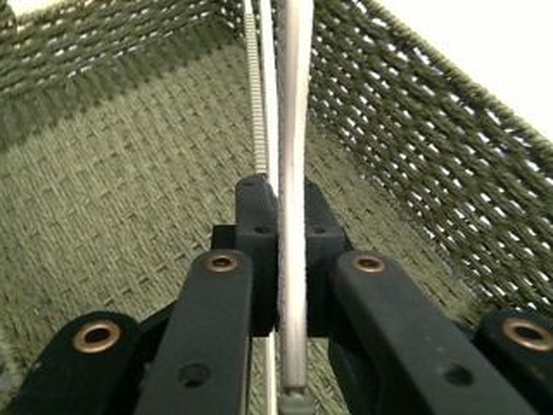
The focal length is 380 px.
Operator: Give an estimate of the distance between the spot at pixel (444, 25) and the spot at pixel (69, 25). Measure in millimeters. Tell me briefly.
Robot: Roughly 364 millimeters.
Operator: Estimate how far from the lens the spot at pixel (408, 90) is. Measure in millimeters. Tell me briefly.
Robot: It's roughly 232 millimeters from the lens.
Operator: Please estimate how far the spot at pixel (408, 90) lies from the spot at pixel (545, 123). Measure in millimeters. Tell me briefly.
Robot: approx 217 millimeters
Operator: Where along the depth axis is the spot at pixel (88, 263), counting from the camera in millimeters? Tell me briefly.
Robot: Depth: 244 millimeters.
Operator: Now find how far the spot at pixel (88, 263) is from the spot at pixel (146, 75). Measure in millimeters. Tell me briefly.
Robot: About 169 millimeters apart.
